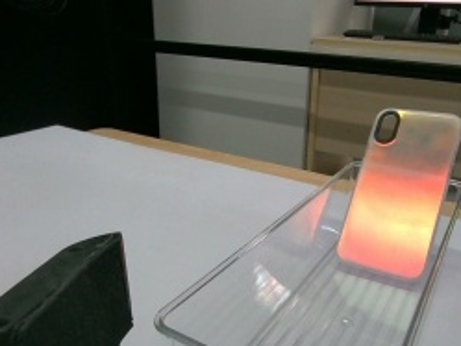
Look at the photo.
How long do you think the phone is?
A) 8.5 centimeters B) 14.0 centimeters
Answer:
B) 14.0 centimeters
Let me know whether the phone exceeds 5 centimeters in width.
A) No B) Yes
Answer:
B) Yes
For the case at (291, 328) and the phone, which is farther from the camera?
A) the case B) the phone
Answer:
B) the phone
